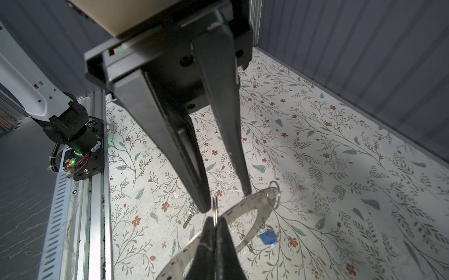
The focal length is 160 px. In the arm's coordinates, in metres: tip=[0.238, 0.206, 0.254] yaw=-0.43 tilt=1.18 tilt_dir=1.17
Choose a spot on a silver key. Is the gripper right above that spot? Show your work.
Silver key: pixel (192, 211)
Spot straight below the gripper: (223, 263)
Error right in the image ≈ -0.063 m
Error up in the image ≈ 0.084 m
Image right, in the arm's axes = (cos(yaw), sin(yaw)) = (cos(-0.43), sin(-0.43)) = (0.909, -0.417)
Image up, in the arm's axes = (-sin(yaw), cos(yaw)) = (0.417, 0.909)
Move = error right × image right + error up × image up = -0.063 × (0.909, -0.417) + 0.084 × (0.417, 0.909) = (-0.022, 0.103) m
New position = tip + move = (0.238, 0.206) + (-0.022, 0.103) = (0.216, 0.309) m
Length of the move = √((-0.022)² + 0.103²) = 0.105 m
Lined up (within 0.02 m)? 0.105 ≥ 0.02, so no
